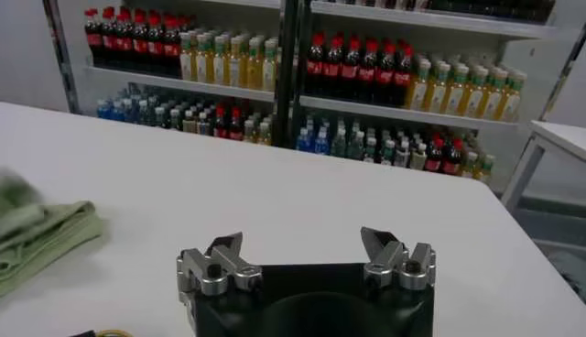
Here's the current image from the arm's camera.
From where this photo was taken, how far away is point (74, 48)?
Roughly 1.394 m from the viewpoint.
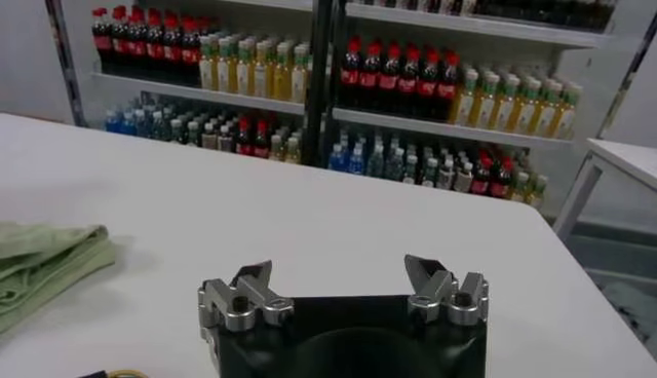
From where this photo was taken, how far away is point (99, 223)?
Roughly 0.414 m from the viewpoint.
